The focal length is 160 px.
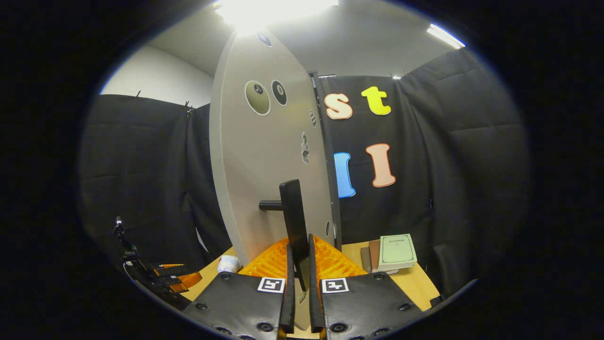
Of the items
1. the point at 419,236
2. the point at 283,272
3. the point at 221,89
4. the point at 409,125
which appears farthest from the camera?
the point at 409,125

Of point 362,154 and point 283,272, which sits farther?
point 362,154

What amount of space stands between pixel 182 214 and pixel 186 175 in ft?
1.155

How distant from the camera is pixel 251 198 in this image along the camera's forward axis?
12.3 cm

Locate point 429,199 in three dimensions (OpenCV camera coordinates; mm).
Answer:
(786, 184, 679)

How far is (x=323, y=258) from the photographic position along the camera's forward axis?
0.306 ft

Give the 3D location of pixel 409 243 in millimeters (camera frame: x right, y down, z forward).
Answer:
(490, 365, 495)

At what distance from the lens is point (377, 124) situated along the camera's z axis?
0.923 meters

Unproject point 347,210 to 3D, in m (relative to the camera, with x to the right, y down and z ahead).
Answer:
(0.280, 0.259, 0.890)

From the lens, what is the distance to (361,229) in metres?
0.879

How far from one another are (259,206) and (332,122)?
0.935 metres

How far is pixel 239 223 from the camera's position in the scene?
0.104 meters

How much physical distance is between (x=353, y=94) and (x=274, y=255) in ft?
3.984

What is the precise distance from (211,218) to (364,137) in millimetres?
1283

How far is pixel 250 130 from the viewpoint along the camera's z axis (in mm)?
130

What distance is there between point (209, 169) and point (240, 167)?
41.31 inches

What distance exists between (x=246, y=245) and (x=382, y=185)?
0.961m

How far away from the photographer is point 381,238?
639 millimetres

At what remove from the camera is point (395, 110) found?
0.916 meters

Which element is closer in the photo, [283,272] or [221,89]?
[283,272]

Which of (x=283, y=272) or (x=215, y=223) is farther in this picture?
(x=215, y=223)

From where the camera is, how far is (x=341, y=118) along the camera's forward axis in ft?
3.068

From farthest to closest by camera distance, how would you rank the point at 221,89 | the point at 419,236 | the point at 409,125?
the point at 409,125, the point at 419,236, the point at 221,89
